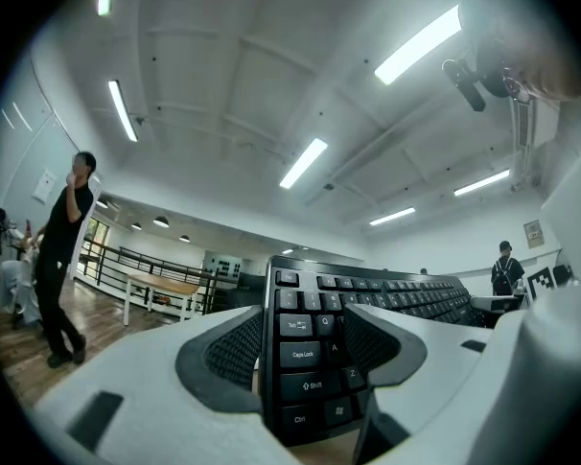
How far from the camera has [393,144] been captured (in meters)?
1.80

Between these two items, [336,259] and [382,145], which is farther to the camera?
[336,259]

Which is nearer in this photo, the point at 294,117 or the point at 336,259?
the point at 294,117

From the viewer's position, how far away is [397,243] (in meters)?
3.65

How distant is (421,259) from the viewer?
9.683 ft

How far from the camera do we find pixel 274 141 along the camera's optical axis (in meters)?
2.42

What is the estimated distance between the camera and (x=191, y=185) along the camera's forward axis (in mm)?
2734

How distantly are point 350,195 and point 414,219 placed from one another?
81.14 inches

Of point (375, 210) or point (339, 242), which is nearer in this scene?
point (375, 210)

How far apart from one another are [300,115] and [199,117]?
5.938ft

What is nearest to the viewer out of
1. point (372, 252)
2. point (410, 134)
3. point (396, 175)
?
point (410, 134)

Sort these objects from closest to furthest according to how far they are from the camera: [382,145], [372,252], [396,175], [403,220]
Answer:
[382,145] < [396,175] < [403,220] < [372,252]

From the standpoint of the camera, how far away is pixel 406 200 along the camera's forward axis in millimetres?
2807

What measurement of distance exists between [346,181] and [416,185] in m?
1.60

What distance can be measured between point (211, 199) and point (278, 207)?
1.55 metres

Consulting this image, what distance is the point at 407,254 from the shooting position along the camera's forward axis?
3.30m

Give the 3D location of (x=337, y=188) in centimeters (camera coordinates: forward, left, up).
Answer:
(317.3, -109.3, 102.9)

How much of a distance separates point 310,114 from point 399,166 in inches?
74.41

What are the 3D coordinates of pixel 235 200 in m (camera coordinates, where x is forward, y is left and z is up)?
(3.103, 1.232, 0.705)

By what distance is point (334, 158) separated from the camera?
257.0cm

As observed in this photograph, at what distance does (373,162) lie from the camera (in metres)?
2.28

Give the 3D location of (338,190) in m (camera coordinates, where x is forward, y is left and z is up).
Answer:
(3.232, -1.136, 1.002)

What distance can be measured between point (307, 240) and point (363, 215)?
5.678ft
